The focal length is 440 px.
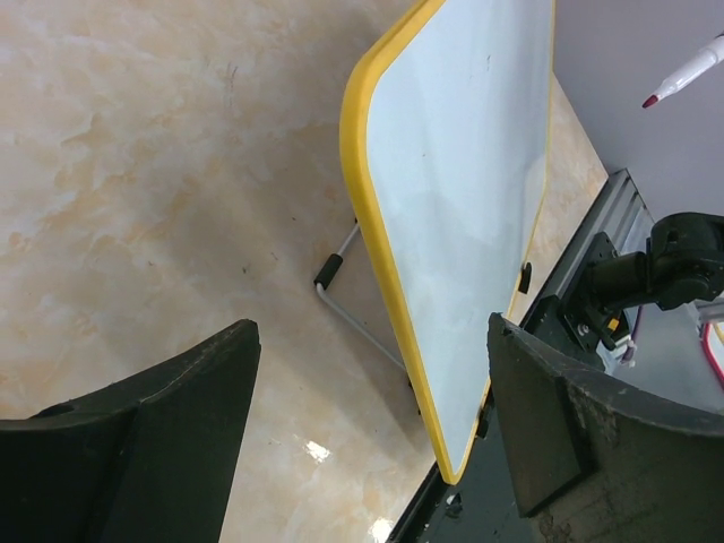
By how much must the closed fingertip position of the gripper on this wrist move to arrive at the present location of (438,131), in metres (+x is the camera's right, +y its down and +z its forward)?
(0.026, -0.074, 0.022)

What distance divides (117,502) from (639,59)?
2.655 feet

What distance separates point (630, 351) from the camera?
561mm

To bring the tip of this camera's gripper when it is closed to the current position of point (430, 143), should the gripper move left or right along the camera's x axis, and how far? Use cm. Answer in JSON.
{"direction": "right", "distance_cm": 2.2}

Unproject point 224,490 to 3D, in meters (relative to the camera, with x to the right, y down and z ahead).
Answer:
(-0.038, 0.058, 0.116)

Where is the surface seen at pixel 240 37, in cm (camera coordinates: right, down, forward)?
(-9.3, -17.1, 31.9)

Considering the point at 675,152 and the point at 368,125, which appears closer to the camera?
the point at 368,125

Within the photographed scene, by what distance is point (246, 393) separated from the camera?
0.13 m

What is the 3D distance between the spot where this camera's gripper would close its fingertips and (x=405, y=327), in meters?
0.03

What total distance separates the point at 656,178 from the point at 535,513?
79.4 cm

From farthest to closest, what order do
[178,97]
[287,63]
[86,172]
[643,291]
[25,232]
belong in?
[643,291]
[287,63]
[178,97]
[86,172]
[25,232]

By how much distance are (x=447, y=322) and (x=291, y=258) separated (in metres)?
0.12

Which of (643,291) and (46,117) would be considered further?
(643,291)

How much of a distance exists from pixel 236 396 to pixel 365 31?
15.29 inches

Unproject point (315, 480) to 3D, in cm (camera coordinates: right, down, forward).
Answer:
(-3.2, 12.7, 26.9)

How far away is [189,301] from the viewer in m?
0.25

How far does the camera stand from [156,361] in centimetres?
23.1

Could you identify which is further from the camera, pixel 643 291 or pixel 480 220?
pixel 643 291

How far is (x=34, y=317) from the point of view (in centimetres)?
20.4

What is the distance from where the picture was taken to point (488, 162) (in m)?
0.25

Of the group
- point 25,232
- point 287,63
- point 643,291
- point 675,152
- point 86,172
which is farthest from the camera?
point 675,152

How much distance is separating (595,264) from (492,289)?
0.29 meters

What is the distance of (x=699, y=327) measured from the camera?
2.518 feet

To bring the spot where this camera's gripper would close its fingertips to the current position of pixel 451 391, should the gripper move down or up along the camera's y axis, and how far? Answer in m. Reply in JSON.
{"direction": "down", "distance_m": 0.049}

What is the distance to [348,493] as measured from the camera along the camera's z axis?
0.919ft

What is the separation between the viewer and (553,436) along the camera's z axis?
3.56 inches
